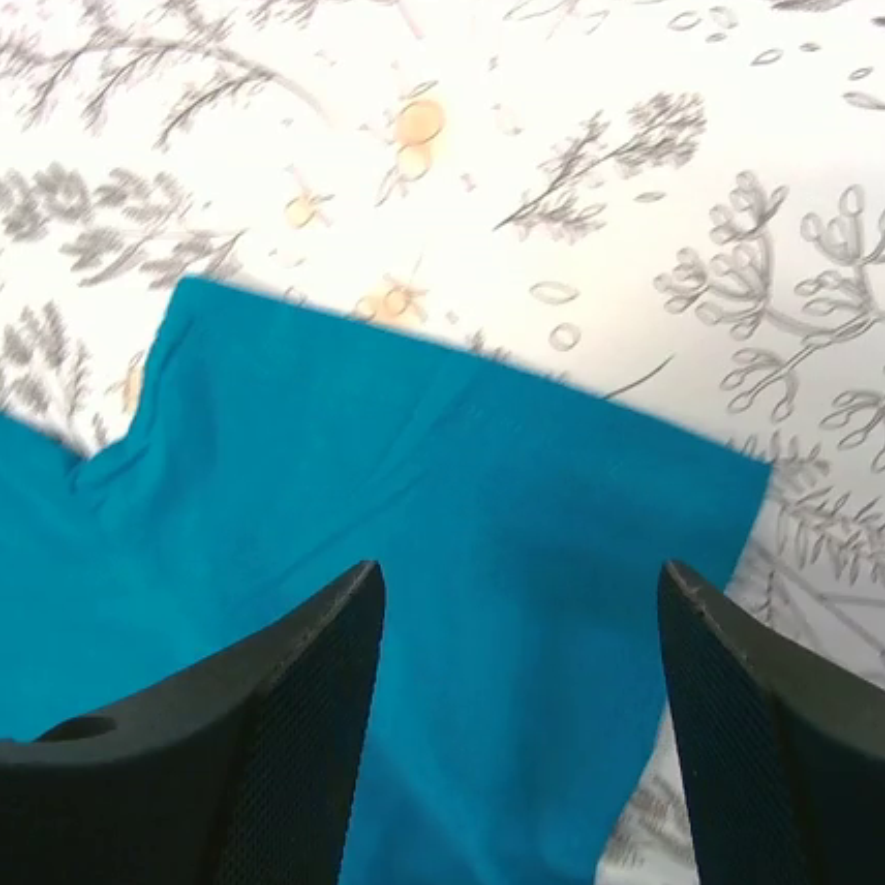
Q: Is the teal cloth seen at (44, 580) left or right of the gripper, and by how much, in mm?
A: left 154 mm
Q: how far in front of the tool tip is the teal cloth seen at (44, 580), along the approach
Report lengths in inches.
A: about 2.3 in
